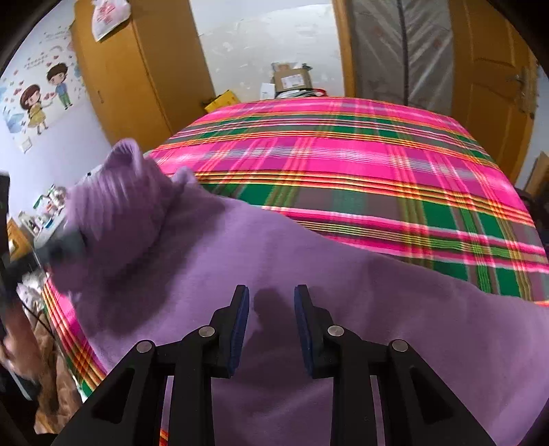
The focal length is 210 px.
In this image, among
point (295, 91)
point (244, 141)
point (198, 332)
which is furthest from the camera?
point (295, 91)

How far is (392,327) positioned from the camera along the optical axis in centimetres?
10.3

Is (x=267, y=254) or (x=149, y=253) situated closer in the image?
(x=267, y=254)

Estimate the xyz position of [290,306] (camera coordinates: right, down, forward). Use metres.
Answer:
(0.010, 0.044, 0.125)

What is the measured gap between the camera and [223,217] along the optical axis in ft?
0.61

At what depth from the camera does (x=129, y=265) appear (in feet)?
0.53

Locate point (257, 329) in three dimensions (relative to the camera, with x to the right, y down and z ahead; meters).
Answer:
(-0.010, 0.057, 0.120)

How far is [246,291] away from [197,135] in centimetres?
44.8

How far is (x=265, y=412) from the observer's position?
0.288ft

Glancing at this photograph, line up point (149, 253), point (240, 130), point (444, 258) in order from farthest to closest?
point (240, 130) → point (149, 253) → point (444, 258)

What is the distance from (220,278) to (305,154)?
20.7 cm

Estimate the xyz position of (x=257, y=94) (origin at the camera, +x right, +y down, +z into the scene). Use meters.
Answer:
(-0.114, -0.985, 1.243)

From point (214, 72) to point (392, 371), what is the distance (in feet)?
5.72

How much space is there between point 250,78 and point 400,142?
133.9 centimetres

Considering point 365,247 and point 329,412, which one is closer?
point 329,412

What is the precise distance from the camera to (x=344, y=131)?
1.024 feet

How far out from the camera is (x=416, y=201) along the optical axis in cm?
18.2

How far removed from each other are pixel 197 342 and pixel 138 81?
1362 mm

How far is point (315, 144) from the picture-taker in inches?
11.43

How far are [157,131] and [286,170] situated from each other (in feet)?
3.97

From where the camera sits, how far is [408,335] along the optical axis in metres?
0.10

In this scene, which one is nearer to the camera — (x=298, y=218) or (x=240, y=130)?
(x=298, y=218)

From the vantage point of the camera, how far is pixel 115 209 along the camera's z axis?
136 millimetres
